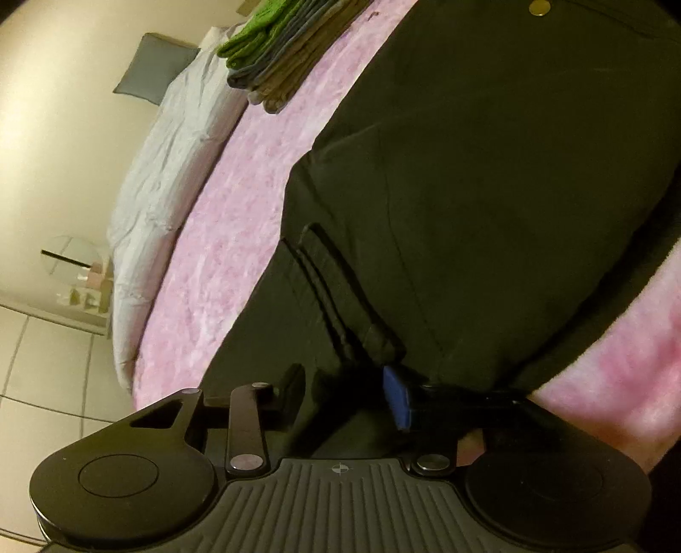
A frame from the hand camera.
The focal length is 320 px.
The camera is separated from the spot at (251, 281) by 15.1 in.
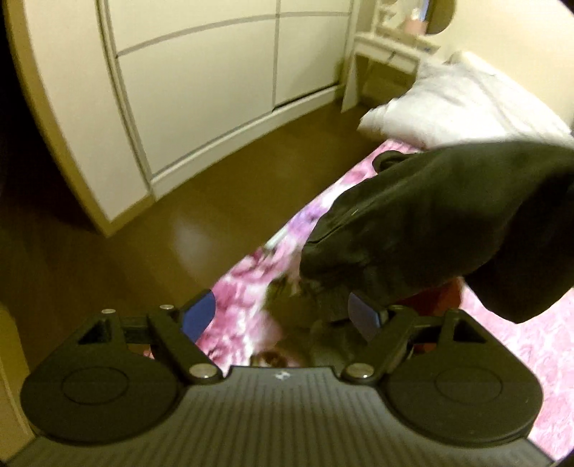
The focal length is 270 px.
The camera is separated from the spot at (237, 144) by 60.3 in.
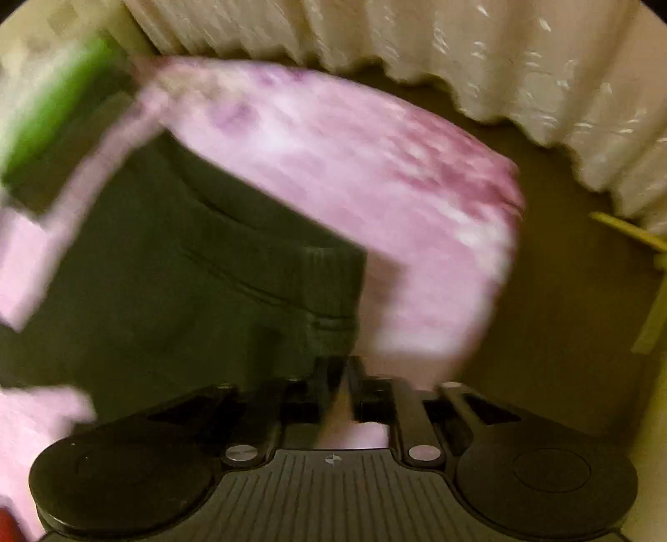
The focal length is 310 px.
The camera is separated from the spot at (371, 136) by 10.3 in.
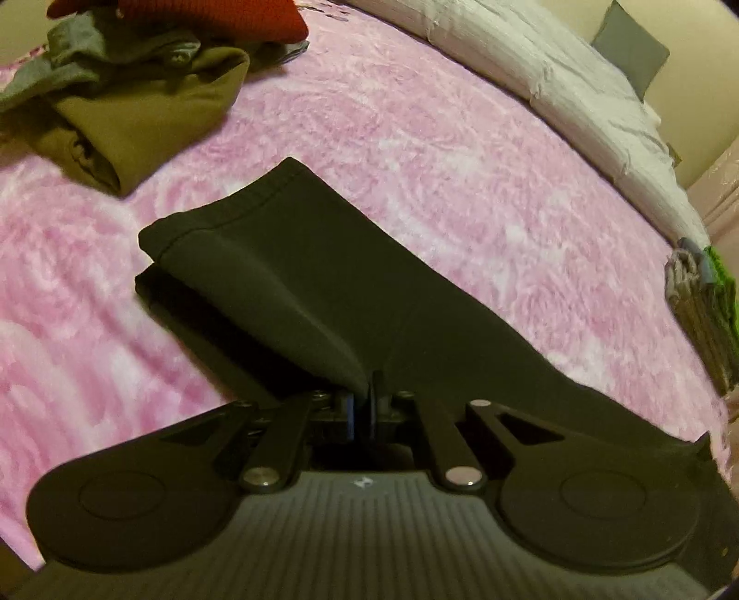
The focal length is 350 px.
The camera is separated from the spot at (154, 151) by 7.6 in.
